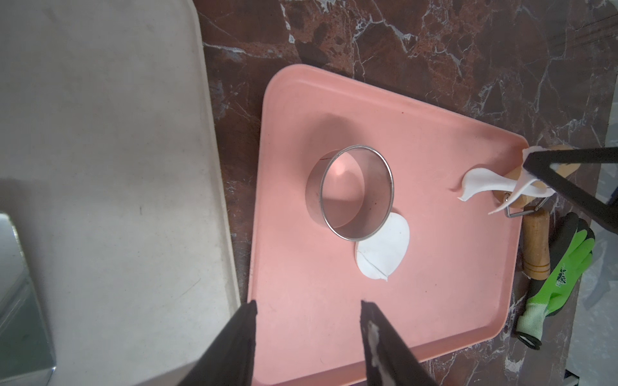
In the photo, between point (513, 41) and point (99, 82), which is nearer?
point (99, 82)

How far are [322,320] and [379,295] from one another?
69 mm

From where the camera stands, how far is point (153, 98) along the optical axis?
0.142m

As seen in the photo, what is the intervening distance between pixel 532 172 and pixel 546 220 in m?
0.170

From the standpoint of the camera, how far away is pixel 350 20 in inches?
7.73

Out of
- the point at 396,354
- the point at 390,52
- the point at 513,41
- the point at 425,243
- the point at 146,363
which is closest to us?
the point at 396,354

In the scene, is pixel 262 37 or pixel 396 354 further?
pixel 262 37

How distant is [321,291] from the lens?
20.5 centimetres

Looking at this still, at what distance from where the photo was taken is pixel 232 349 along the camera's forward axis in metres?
0.070

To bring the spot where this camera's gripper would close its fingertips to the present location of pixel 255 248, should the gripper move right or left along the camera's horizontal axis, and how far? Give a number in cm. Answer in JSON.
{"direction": "left", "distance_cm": 4.0}

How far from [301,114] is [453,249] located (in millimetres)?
250

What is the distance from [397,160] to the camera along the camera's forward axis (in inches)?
8.95

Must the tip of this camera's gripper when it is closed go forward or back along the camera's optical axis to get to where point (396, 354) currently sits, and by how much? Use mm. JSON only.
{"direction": "back", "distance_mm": 30}

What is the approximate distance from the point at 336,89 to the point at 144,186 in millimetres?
165

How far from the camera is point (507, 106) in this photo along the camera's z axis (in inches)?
11.77

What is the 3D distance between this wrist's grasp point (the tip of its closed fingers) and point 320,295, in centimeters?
11.8

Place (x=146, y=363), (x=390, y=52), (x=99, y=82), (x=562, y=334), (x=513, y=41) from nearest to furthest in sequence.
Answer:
(x=99, y=82)
(x=146, y=363)
(x=390, y=52)
(x=513, y=41)
(x=562, y=334)

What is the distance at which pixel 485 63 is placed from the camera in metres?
0.274

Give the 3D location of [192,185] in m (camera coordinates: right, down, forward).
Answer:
(-0.082, -0.005, 0.155)

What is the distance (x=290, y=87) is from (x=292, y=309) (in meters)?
0.179

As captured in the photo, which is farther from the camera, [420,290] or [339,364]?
[420,290]

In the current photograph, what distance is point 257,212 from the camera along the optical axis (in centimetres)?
16.9

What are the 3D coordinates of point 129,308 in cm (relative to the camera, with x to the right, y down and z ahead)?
(-12.2, 7.5, 14.8)

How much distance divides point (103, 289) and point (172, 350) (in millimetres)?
63

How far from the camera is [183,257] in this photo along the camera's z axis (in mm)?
157

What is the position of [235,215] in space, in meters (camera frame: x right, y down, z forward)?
(-0.057, 0.017, 0.172)

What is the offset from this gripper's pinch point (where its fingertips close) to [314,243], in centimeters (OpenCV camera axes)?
(0.7, -0.6, 10.3)
